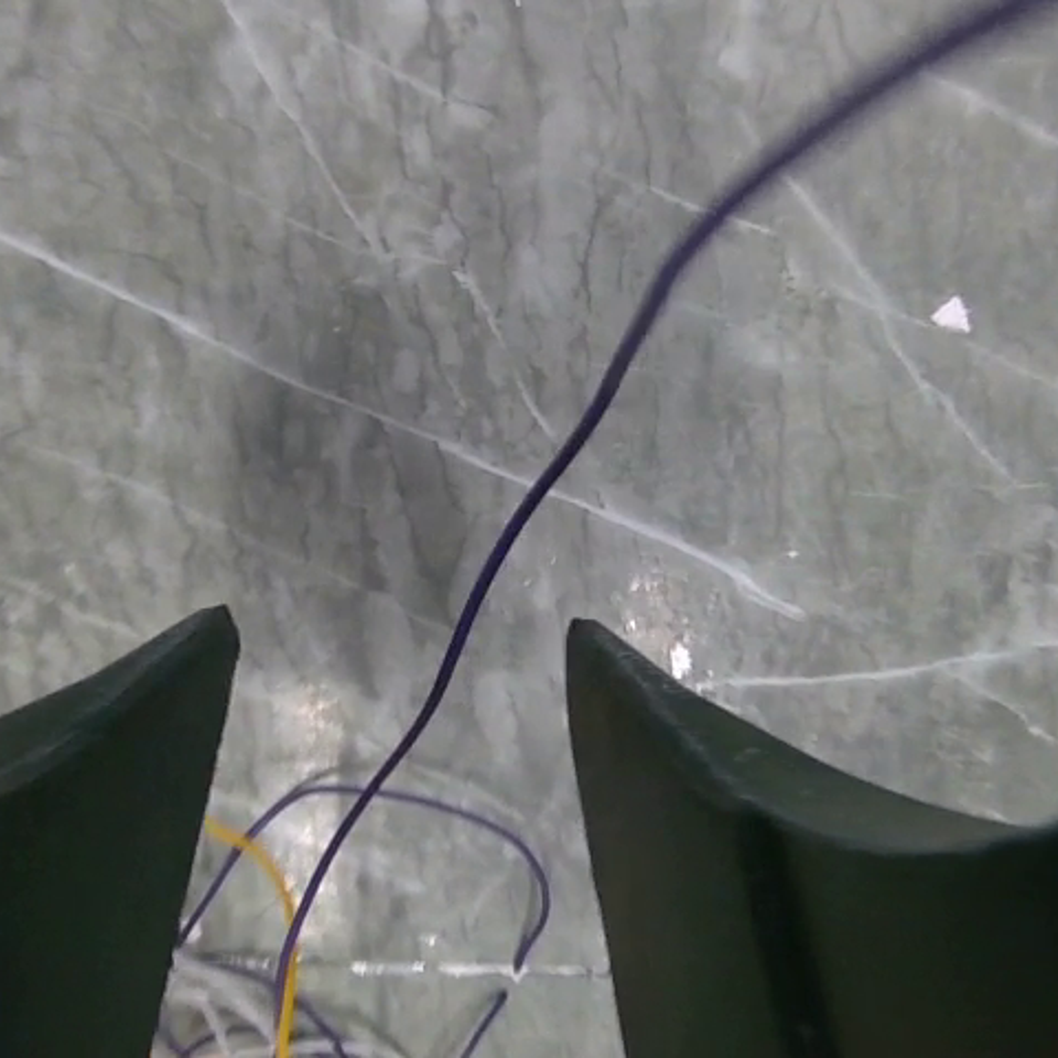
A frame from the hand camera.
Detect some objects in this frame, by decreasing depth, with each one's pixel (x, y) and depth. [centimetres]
1. white wire: [217, 1023]; 22.4 cm
2. white wire: [195, 981]; 22.2 cm
3. yellow wire: [239, 840]; 21.9 cm

